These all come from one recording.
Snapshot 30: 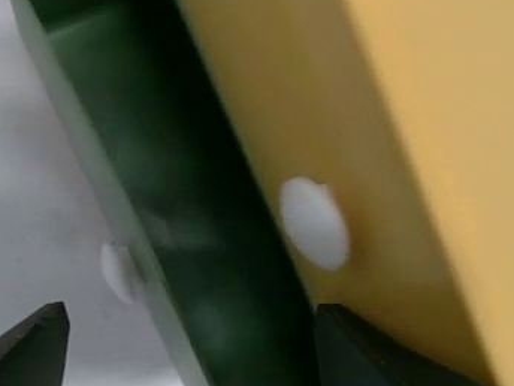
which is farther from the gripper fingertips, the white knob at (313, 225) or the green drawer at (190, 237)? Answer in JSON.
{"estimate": "green drawer"}
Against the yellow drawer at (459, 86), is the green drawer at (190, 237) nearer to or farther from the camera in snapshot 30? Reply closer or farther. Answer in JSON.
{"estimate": "farther"}
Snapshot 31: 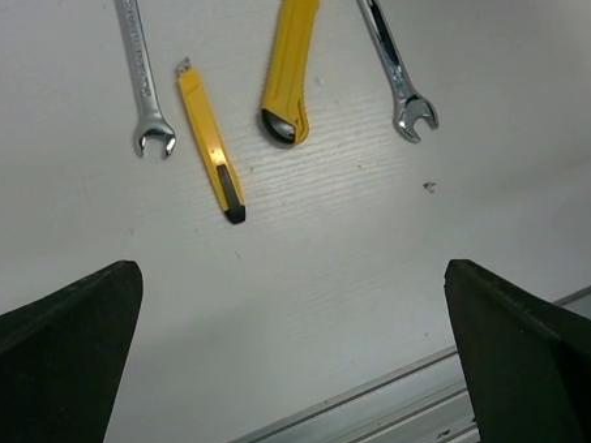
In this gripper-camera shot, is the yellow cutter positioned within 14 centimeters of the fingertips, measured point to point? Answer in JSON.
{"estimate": false}
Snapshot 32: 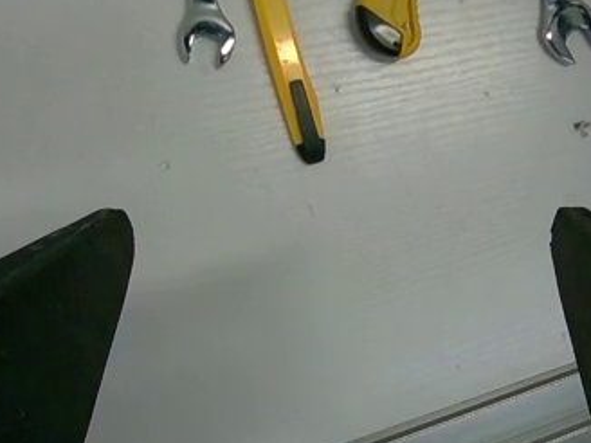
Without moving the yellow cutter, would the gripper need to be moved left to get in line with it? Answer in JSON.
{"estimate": false}
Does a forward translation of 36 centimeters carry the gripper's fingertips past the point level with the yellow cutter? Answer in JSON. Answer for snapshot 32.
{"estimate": true}
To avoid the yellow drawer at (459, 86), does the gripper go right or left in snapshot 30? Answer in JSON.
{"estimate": "left"}
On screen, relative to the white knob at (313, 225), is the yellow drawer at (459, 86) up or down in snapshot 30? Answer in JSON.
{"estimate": "up"}
